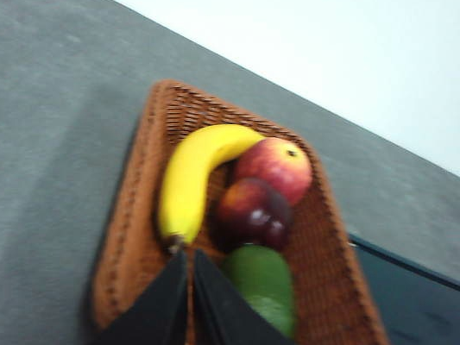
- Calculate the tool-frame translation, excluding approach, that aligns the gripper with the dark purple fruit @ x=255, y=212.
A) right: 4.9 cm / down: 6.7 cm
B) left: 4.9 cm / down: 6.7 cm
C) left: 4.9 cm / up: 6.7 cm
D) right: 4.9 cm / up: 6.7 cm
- A
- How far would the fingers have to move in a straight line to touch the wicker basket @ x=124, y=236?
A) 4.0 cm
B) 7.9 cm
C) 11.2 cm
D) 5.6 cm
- C
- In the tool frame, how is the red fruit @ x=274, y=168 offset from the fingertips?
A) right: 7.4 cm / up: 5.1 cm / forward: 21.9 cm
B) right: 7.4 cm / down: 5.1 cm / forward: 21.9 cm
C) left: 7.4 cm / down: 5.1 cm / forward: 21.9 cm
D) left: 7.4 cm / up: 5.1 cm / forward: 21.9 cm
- B
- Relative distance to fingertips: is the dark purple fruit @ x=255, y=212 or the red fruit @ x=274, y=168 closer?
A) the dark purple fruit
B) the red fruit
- A
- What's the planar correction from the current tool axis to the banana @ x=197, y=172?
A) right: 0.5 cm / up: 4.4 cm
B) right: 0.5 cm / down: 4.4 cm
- B
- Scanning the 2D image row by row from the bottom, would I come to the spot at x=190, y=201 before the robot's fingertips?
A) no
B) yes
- A
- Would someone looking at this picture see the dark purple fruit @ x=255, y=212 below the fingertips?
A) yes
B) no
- B
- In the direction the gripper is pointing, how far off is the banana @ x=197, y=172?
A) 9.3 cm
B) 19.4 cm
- B
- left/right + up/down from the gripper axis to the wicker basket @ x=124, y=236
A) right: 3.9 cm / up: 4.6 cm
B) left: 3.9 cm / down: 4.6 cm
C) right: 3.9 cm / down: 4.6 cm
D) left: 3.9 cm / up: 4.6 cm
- B
